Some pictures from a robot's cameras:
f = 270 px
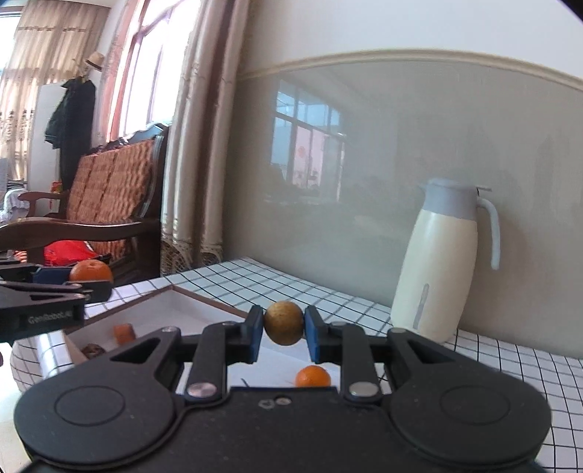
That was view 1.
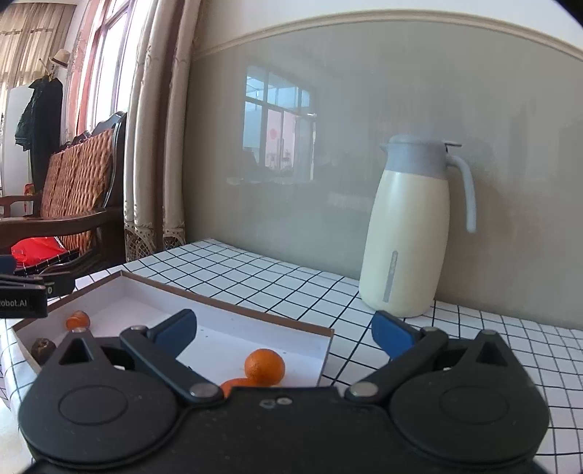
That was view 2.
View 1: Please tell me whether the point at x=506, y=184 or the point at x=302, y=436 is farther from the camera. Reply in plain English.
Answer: Of the point at x=506, y=184 and the point at x=302, y=436, the one with the larger depth is the point at x=506, y=184.
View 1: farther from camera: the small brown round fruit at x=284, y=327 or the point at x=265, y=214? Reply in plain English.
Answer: Seen from the camera, of the small brown round fruit at x=284, y=327 and the point at x=265, y=214 the further one is the point at x=265, y=214.
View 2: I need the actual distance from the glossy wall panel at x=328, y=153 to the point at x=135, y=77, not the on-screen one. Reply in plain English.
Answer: Taking depth into account, the glossy wall panel at x=328, y=153 and the point at x=135, y=77 are 60.0 cm apart.
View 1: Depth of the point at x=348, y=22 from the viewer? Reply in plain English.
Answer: The camera's distance to the point at x=348, y=22 comes out to 54.6 cm.
